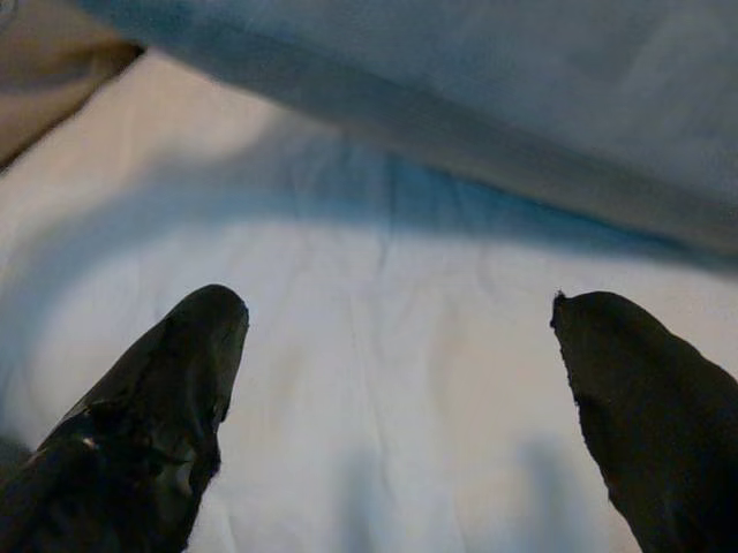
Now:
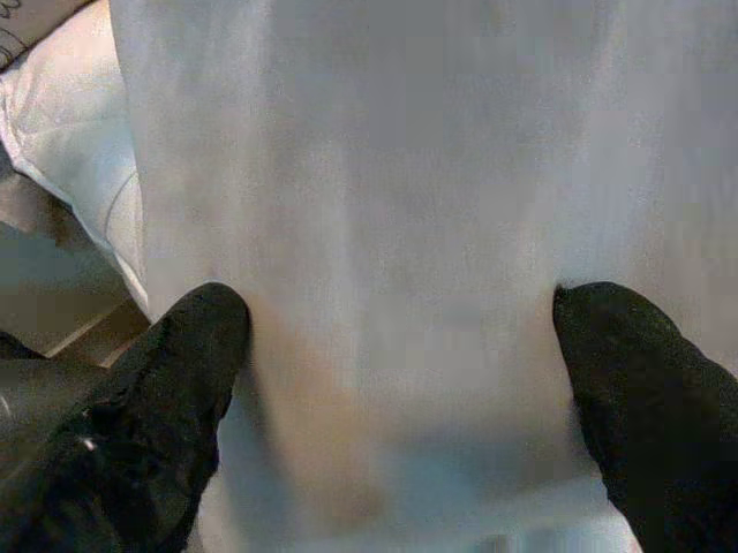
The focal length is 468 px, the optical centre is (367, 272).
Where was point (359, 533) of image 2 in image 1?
out of view
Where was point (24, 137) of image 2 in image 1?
out of view
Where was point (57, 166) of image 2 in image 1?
out of view
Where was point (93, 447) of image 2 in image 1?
on the gripper
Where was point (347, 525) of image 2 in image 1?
out of view
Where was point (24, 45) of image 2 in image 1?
out of view
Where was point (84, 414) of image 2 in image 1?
on the gripper
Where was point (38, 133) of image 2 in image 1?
out of view
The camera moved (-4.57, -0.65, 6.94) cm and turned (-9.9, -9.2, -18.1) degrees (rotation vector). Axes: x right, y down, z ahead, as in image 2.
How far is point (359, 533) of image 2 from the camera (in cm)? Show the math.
In image 1: out of view, so can't triangulate
Depth by eye ≈ 9.6 cm
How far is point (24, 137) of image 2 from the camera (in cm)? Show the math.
In image 1: out of view, so can't triangulate
Depth by eye ≈ 29.4 cm
